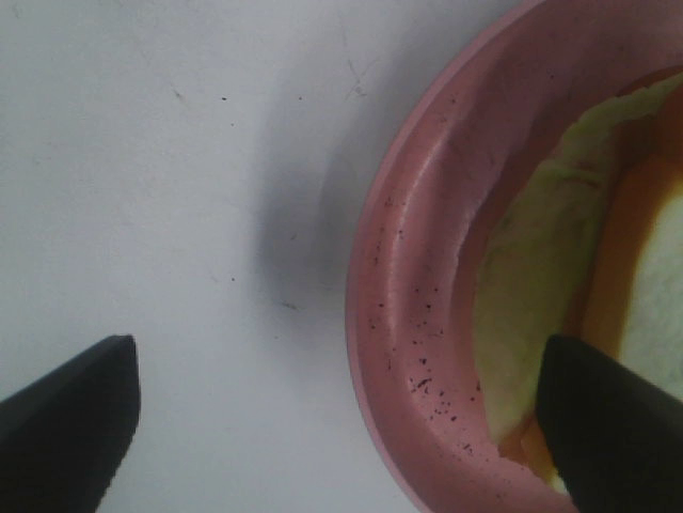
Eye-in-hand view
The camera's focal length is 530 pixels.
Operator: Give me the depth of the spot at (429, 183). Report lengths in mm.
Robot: 178mm.
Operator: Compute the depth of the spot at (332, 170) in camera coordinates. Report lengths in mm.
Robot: 186mm.
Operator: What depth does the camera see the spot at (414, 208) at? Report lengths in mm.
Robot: 179mm.
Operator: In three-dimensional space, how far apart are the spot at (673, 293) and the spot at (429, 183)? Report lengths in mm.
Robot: 76mm.
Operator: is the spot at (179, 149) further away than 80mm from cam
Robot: Yes.
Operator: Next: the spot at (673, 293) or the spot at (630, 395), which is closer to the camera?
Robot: The spot at (630, 395).
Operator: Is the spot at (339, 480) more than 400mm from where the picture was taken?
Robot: No.
